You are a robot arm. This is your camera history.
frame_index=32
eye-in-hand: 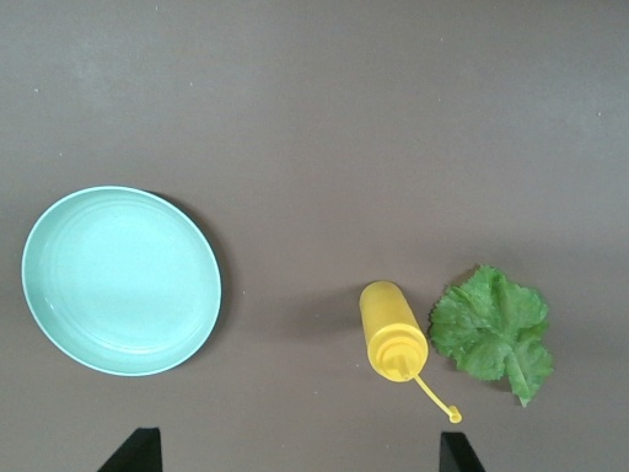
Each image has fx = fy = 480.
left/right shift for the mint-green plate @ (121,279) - left 20.9 centimeters
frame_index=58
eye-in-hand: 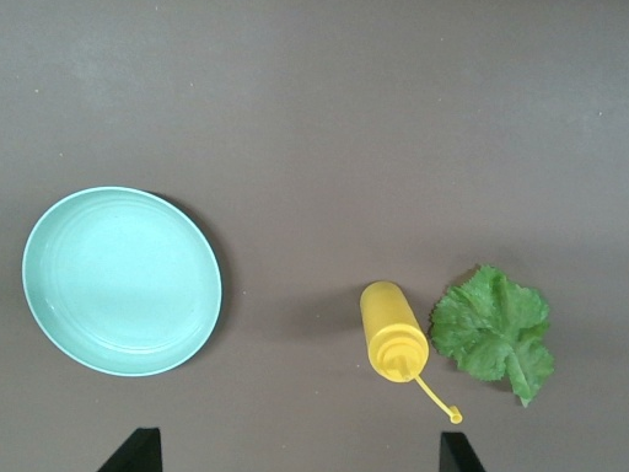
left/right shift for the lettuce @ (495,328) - right 18.4 centimeters
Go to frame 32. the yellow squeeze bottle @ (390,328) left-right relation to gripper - right
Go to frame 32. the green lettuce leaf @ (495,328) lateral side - right
